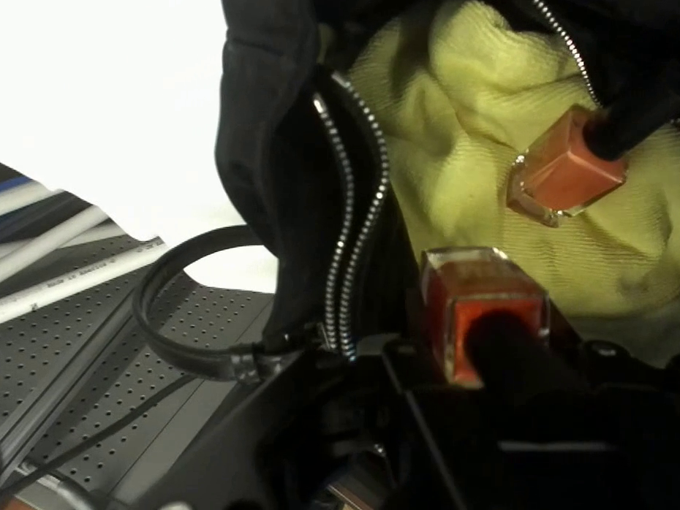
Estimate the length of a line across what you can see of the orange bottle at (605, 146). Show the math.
Real span ≈ 3.0 cm
Opposite edges: (570, 108), (626, 168)
Span in pixels = √((626 - 570)² + (168 - 108)²) = 82 px
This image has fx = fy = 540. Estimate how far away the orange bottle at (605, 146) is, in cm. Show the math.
Depth = focal length × real span / span in pixels = 540 × 3.0 / 82 = 19.8 cm
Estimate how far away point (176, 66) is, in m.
0.32
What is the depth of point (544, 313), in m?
0.14
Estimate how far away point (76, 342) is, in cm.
85.7
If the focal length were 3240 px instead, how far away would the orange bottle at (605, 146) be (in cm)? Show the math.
Depth = focal length × real span / span in pixels = 3240 × 3.0 / 82 = 118.5 cm
